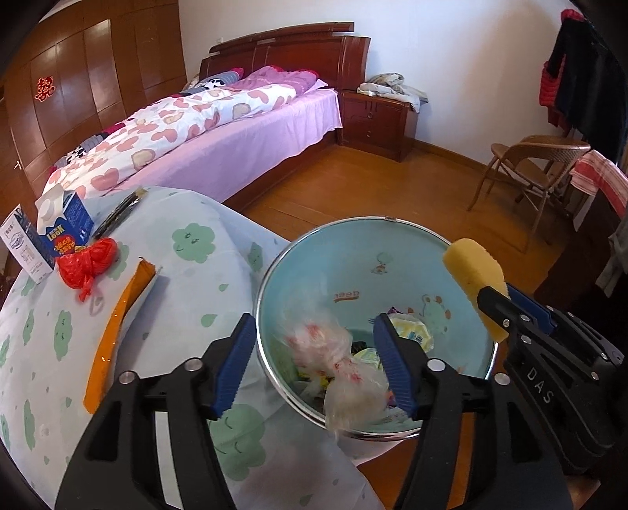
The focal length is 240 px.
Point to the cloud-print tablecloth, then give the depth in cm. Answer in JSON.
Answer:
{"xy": [188, 274], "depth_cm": 19.5}

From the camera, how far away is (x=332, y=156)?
166.5 cm

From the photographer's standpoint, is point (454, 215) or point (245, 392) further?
point (454, 215)

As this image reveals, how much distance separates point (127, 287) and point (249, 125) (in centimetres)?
112.3

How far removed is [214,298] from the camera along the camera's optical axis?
7.00 inches

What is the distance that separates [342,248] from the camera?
28.0cm

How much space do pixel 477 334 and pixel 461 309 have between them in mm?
46

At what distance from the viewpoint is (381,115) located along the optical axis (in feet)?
4.71

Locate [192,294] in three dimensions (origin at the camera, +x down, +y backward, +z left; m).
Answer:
(0.030, -0.181, 0.100)

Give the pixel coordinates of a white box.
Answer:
(19,243)

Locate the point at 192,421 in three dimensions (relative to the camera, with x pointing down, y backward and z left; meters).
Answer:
(0.043, -0.047, 0.032)

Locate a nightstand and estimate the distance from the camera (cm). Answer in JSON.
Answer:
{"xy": [376, 113], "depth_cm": 144.6}

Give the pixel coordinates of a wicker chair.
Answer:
(538,164)

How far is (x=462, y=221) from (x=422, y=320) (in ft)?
3.75

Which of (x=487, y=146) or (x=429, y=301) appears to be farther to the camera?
(x=487, y=146)

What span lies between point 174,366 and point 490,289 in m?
0.23

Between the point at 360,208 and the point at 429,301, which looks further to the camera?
the point at 360,208

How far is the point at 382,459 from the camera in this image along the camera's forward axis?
0.49 metres

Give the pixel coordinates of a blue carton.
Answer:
(64, 227)

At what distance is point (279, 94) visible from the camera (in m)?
1.15

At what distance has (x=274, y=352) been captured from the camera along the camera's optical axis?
174 millimetres

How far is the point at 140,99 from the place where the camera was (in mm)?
2056

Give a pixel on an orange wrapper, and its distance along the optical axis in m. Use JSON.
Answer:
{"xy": [117, 325], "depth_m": 0.133}
